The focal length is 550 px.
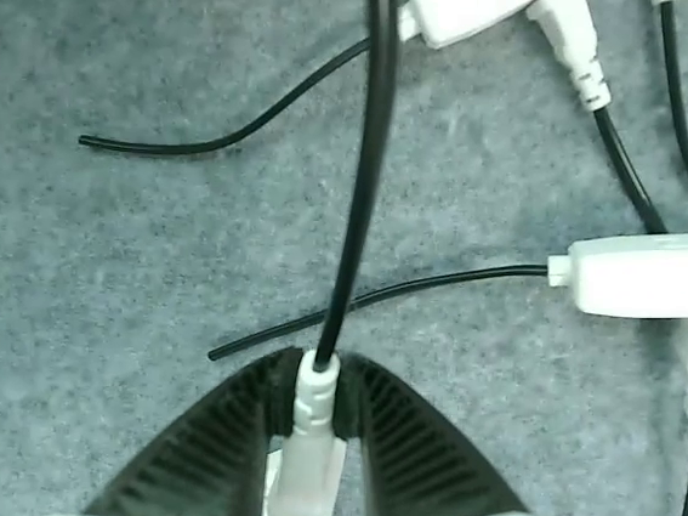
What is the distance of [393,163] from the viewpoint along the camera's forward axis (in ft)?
0.629

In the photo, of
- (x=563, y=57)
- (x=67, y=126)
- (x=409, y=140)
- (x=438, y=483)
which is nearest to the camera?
(x=438, y=483)

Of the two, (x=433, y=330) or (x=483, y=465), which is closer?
(x=483, y=465)

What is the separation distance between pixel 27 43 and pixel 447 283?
17.9cm

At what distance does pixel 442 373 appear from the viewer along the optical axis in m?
0.202

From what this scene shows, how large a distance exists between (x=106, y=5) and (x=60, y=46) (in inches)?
0.94

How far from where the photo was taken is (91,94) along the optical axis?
8.11 inches

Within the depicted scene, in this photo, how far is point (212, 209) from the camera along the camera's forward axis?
0.206 meters

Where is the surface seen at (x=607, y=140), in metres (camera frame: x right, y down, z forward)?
(0.084, -0.037, 0.173)

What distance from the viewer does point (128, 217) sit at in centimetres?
21.2

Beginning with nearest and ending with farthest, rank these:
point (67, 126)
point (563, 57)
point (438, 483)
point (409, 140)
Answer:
point (438, 483)
point (563, 57)
point (409, 140)
point (67, 126)

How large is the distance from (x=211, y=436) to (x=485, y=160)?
13.4cm

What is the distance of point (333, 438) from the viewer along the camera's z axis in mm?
112

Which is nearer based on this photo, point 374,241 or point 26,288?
point 374,241

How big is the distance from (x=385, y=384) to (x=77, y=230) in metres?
0.158

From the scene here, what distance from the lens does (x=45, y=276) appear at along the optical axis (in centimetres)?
22.2

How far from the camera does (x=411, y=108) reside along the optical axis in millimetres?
187

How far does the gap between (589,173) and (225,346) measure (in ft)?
0.477

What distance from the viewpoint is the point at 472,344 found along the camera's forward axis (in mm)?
198

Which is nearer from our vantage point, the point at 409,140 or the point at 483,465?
the point at 483,465

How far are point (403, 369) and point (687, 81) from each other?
13.4 centimetres

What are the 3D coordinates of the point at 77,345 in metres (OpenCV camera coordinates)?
(-0.108, 0.035, 0.225)

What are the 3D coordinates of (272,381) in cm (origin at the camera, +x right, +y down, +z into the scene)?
(-1.4, 2.4, 10.6)
